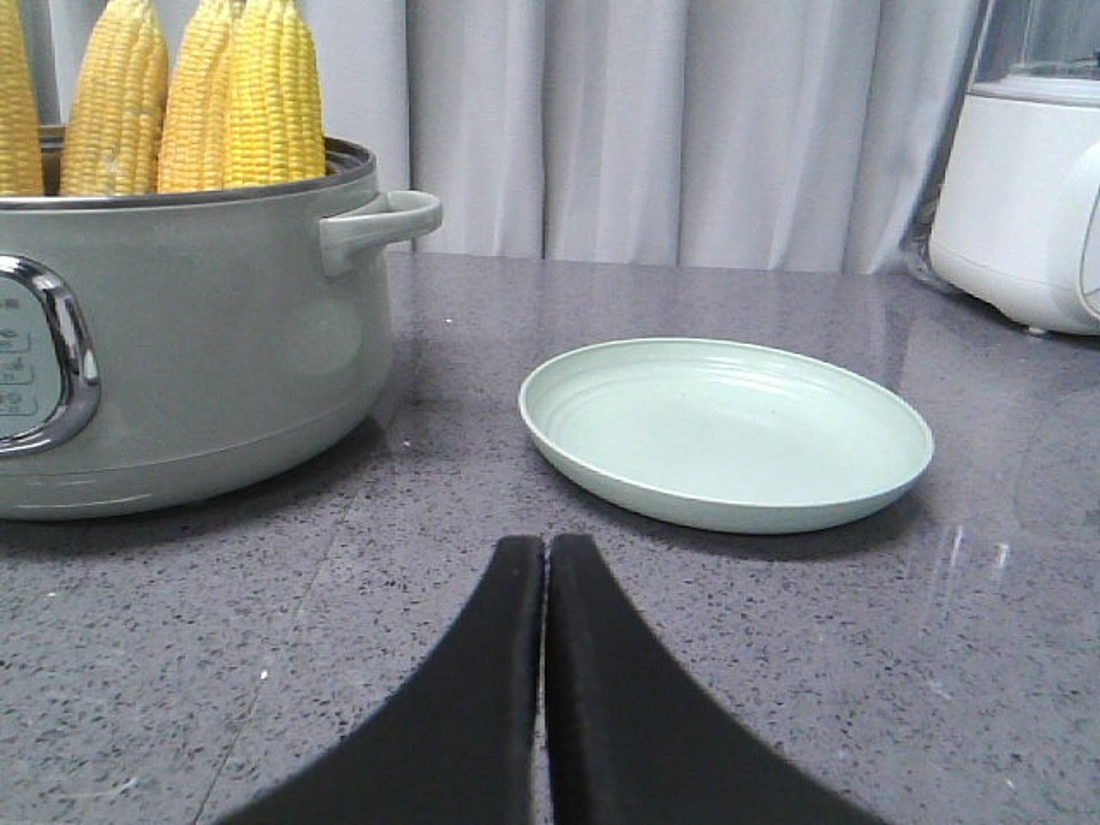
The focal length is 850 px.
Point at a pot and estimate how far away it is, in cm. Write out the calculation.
Pixel: (196, 339)
Opposite edges: (190, 193), (243, 486)
Size in the image = √((243 - 190)² + (486 - 193)²) = 298 px
True size ≈ 12.0 cm
Depth = focal length · true size / size in the image = 850 · 12.0 / 298 = 34.2 cm
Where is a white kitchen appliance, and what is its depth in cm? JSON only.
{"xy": [1014, 241], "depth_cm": 63.3}
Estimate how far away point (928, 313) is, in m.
0.694
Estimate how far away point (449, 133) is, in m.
0.789
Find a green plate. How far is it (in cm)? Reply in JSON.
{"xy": [727, 437], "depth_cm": 44.4}
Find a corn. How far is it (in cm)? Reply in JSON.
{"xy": [112, 138], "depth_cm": 43.6}
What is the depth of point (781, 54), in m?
0.751
